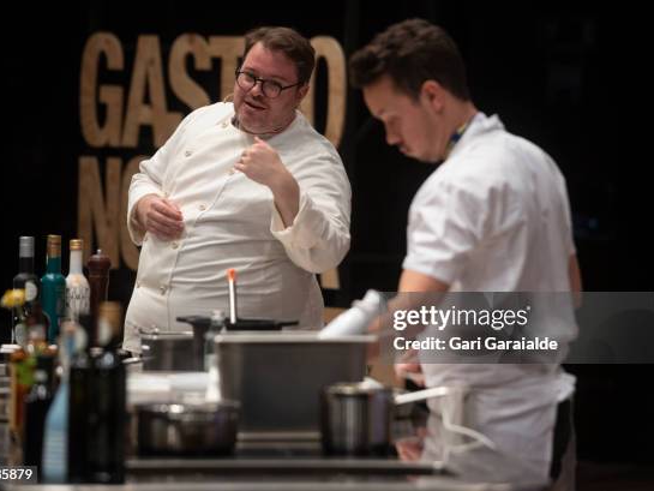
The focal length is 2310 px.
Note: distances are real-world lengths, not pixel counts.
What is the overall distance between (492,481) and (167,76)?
26.8ft

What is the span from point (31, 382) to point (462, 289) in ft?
2.80

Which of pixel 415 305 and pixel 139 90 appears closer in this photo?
pixel 415 305

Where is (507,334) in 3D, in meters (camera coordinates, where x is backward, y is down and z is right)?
(-4.42, 0.17, 0.34)

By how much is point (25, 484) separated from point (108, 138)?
26.5ft

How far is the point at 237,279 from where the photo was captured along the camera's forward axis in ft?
20.1

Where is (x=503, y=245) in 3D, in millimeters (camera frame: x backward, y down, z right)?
(-4226, 0, 322)

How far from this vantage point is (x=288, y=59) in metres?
6.02

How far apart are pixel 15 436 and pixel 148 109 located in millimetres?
7267

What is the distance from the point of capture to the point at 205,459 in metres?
3.55

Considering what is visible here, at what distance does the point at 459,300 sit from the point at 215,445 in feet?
3.02

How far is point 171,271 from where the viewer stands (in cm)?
617

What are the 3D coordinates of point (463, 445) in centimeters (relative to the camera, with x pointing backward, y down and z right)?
(-379, 33, 22)

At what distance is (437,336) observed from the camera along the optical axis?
14.6 feet

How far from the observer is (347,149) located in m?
11.2

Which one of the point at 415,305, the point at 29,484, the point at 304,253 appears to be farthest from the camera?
the point at 304,253

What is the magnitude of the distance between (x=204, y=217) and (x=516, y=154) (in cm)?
201

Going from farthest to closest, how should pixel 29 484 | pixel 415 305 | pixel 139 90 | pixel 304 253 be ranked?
pixel 139 90, pixel 304 253, pixel 415 305, pixel 29 484

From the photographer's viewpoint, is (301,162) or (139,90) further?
(139,90)

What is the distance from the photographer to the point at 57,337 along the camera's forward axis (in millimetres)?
6170

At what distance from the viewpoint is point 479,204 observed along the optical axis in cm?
413

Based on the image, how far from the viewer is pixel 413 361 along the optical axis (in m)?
4.71

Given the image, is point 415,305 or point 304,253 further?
point 304,253
